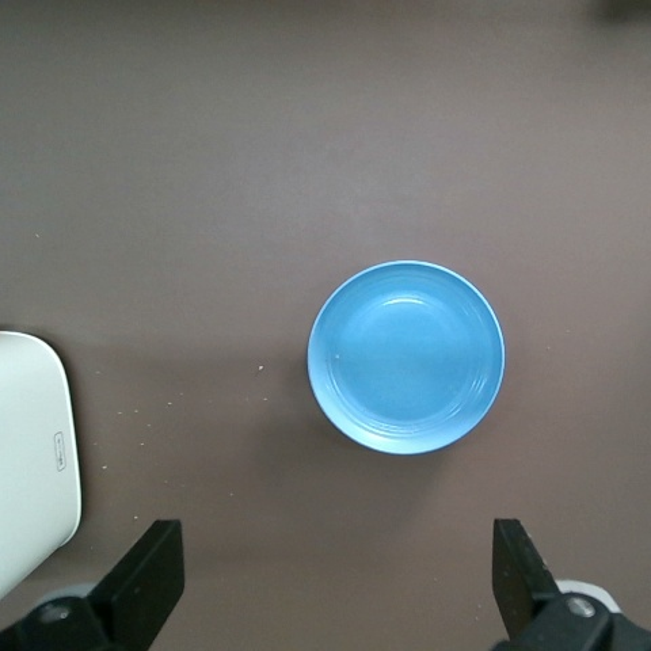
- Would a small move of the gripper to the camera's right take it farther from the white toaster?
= yes
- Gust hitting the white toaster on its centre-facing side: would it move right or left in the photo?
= left
